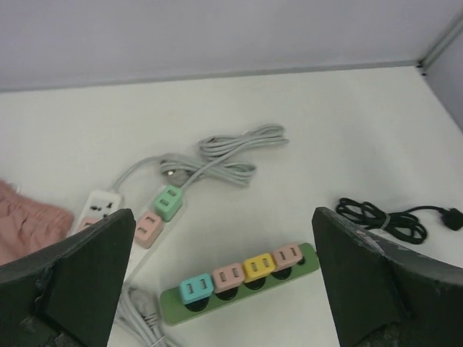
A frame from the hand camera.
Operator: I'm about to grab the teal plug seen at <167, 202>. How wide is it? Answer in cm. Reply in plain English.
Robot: In reality, the teal plug seen at <167, 202> is 4.7 centimetres wide.
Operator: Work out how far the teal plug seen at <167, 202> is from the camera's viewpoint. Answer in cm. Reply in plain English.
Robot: Seen from the camera, the teal plug seen at <167, 202> lies at a depth of 44.8 centimetres.
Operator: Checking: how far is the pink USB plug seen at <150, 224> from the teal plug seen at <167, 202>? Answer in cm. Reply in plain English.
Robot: Taking depth into account, the pink USB plug seen at <150, 224> and the teal plug seen at <167, 202> are 4.0 centimetres apart.
